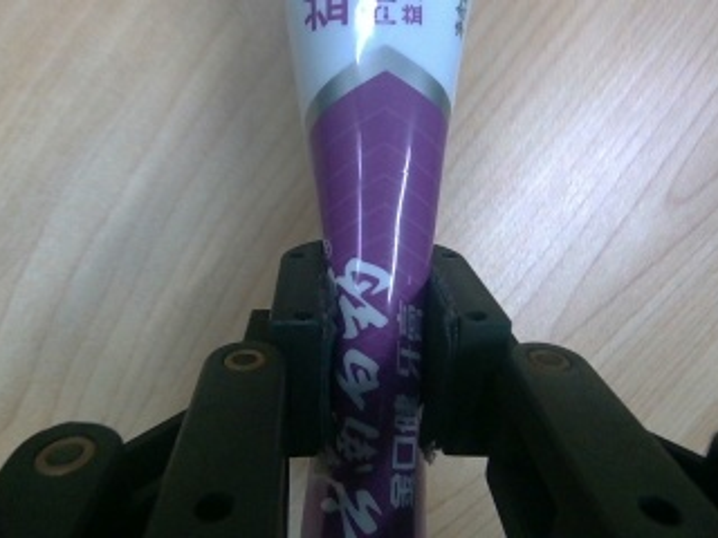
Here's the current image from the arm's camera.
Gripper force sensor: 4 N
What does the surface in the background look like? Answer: It is a pale surface with a wood-grain pattern.
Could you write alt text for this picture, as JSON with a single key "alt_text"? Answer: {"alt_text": "A black gripper holds a shiny purple-and-white tube with Chinese lettering above a light wood-grain surface."}
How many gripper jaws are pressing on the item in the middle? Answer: Two jaws are pressing on it, one from each side.
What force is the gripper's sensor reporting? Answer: The gripper's force sensor reports 4 N.
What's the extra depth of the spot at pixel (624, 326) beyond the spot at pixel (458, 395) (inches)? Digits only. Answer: 2.3
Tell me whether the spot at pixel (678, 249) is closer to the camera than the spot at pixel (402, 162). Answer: No.
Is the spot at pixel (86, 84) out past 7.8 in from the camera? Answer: No.
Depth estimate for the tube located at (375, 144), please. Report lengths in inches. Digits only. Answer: 3.3
